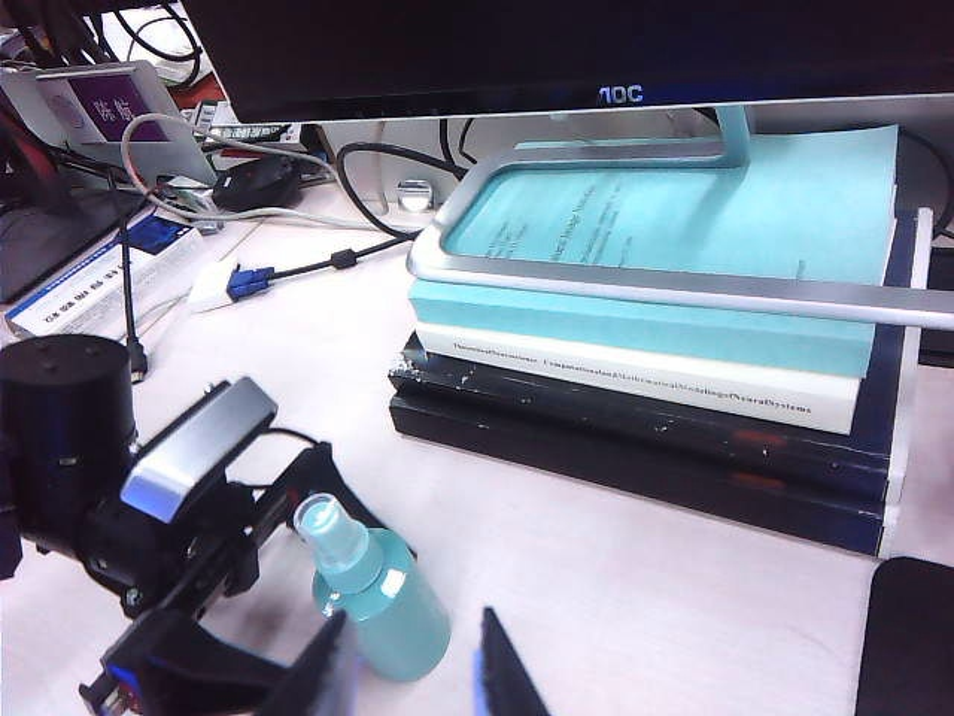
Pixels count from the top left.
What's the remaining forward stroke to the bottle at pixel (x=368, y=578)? 14.4 cm.
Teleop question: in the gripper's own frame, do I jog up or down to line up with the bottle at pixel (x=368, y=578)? Down.
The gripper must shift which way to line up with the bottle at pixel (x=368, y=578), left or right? Left.
